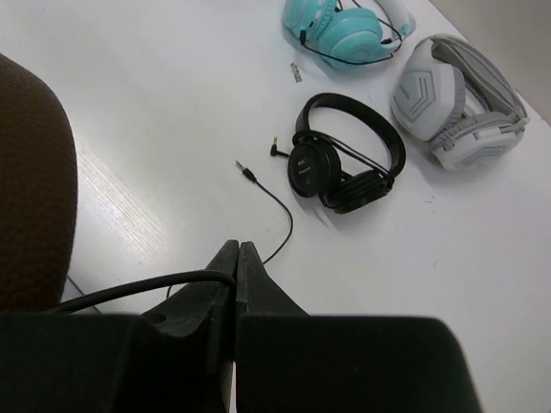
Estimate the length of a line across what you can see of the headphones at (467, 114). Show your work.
True size ≈ 17.5 cm
Opposite edges: (410, 57), (505, 152)
Size in pixels = √((505 - 410)² + (152 - 57)²) = 134 px
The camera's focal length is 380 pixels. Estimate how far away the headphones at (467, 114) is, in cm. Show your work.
Depth = focal length × true size / size in pixels = 380 × 17.5 / 134 = 49.6 cm
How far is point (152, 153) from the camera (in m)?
0.44
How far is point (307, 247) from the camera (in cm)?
45.4
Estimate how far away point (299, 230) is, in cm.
45.8
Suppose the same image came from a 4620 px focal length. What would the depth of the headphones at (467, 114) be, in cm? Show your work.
Depth = focal length × true size / size in pixels = 4620 × 17.5 / 134 = 603.4 cm
